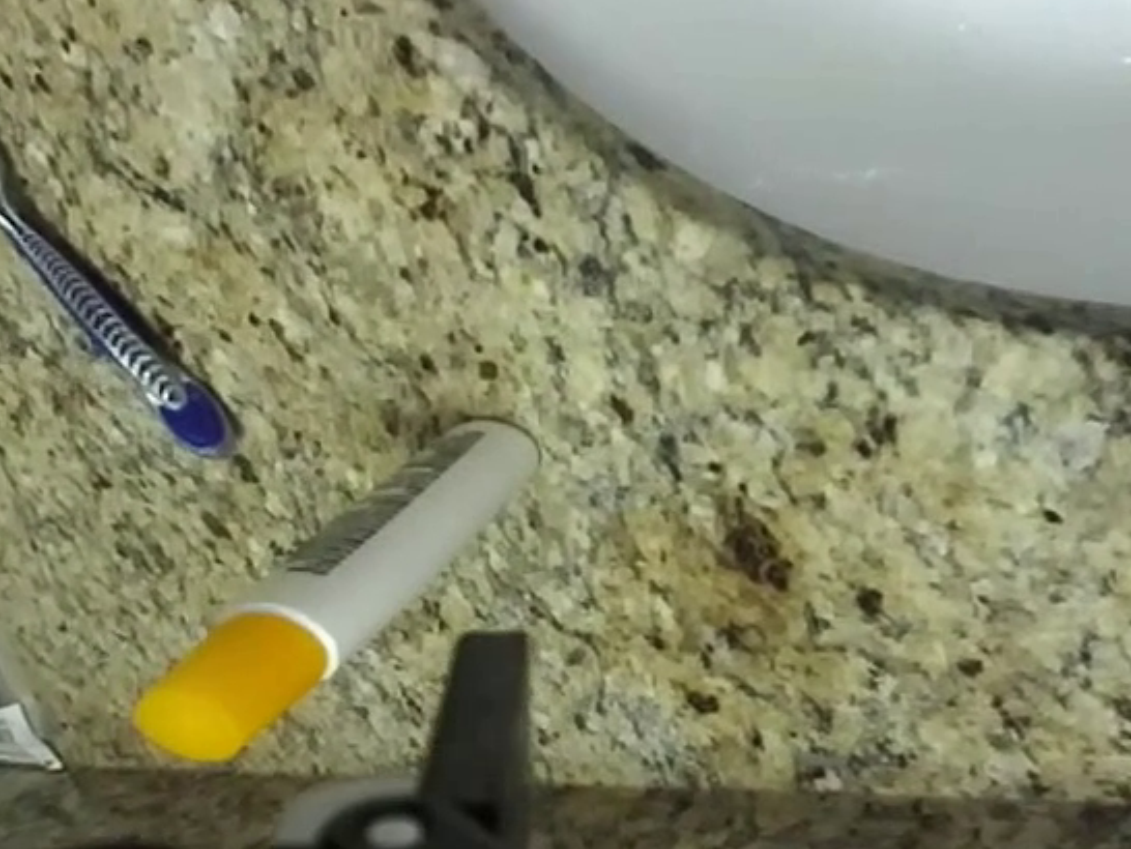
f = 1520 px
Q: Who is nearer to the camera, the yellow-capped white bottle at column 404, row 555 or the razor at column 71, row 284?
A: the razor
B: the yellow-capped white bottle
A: B
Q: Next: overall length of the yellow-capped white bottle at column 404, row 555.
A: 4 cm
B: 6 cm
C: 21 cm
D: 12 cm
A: D
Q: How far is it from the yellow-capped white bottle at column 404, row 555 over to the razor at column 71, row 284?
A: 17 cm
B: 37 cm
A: A
